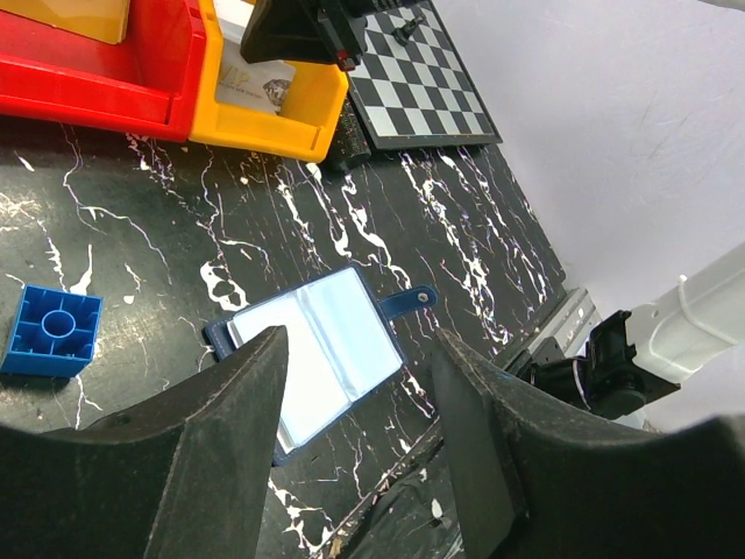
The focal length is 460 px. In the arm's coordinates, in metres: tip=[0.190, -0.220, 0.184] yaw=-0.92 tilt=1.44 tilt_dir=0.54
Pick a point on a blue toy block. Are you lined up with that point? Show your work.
Blue toy block: pixel (52, 330)
Spot straight below the gripper: (163, 425)
Error right in the picture ≈ -0.071 m
Error up in the picture ≈ 0.026 m
Picture right, in the arm's axes = (cos(yaw), sin(yaw)) = (cos(-0.92), sin(-0.92)) = (0.606, -0.796)
Picture up, in the arm's axes = (-sin(yaw), cos(yaw)) = (0.796, 0.606)
Move = error right × picture right + error up × picture up = -0.071 × (0.606, -0.796) + 0.026 × (0.796, 0.606) = (-0.022, 0.072) m
New position = tip + move = (0.190, -0.220) + (-0.022, 0.072) = (0.168, -0.148) m
Distance to move = √((-0.022)² + 0.072²) = 0.075 m
Lined up (within 0.02 m)? 0.075 ≥ 0.02, so no
